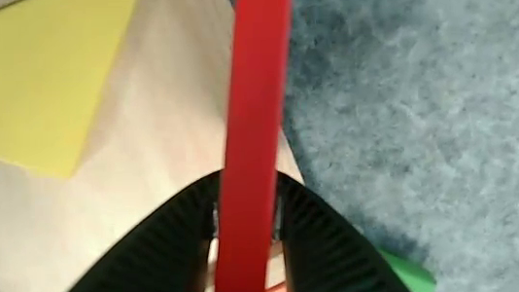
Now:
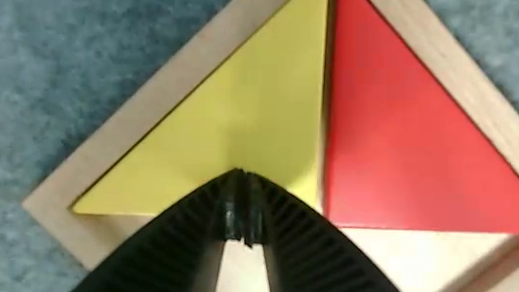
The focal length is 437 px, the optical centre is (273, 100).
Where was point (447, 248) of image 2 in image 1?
hidden
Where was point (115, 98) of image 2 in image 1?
out of view
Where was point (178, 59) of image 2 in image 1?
out of view
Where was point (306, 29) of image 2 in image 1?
out of view
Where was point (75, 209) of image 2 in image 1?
out of view
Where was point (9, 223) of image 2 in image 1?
out of view
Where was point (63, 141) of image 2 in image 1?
out of view
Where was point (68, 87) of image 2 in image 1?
out of view
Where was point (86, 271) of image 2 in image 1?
out of view
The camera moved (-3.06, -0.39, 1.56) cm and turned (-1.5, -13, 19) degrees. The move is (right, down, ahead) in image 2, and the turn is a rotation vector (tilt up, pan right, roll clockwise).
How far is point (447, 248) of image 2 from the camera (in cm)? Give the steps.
In image 1: hidden, so can't triangulate
Estimated depth ≈ 13.3 cm
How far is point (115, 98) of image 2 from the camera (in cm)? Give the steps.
In image 1: out of view, so can't triangulate
Estimated depth ≈ 12.6 cm
